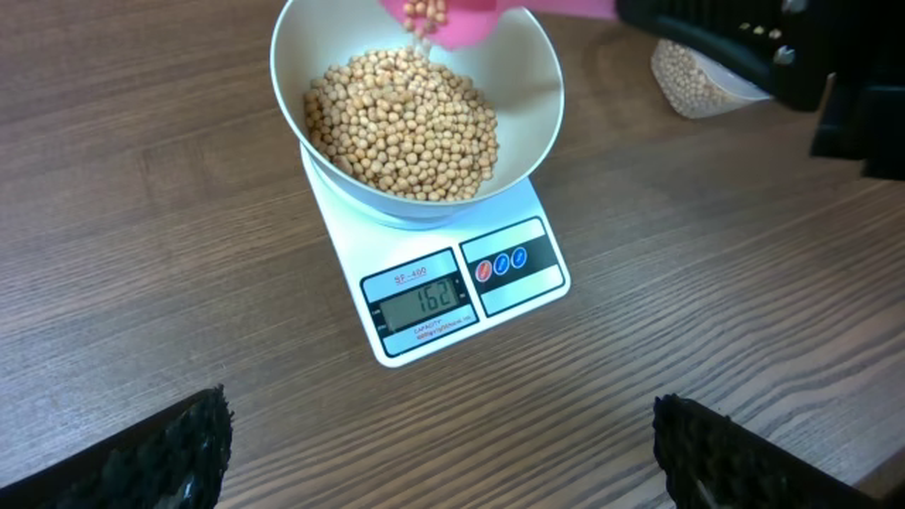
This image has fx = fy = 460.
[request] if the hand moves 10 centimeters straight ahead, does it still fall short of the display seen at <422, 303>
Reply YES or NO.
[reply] YES
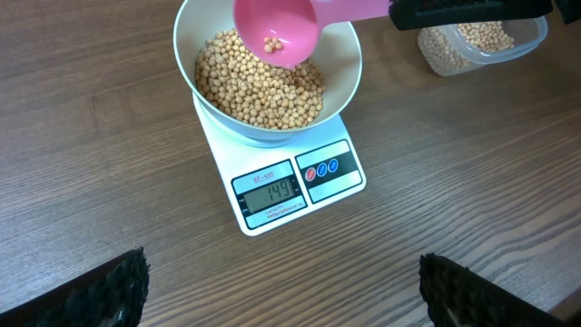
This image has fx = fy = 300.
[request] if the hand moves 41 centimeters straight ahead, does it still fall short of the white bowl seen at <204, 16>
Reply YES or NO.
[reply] NO
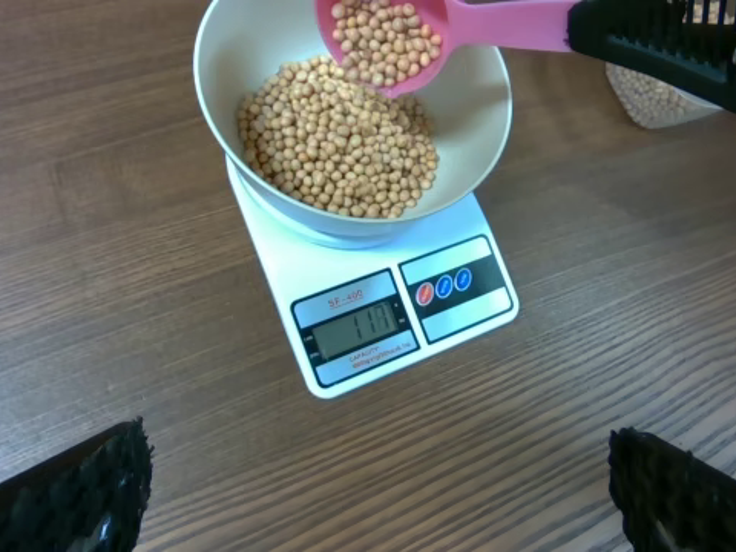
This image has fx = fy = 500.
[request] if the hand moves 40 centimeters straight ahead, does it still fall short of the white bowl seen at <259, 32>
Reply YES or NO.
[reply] NO
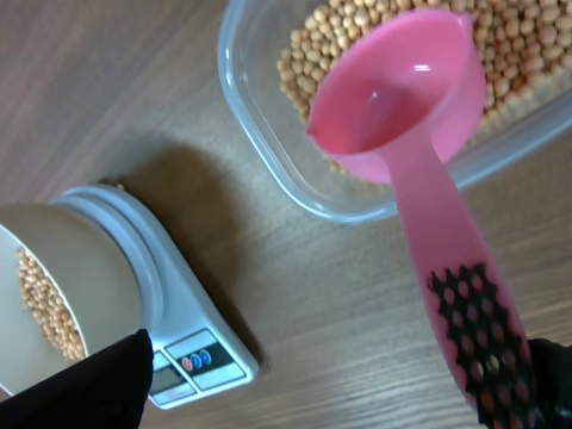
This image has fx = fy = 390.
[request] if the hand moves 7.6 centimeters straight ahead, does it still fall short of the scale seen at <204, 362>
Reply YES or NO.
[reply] YES
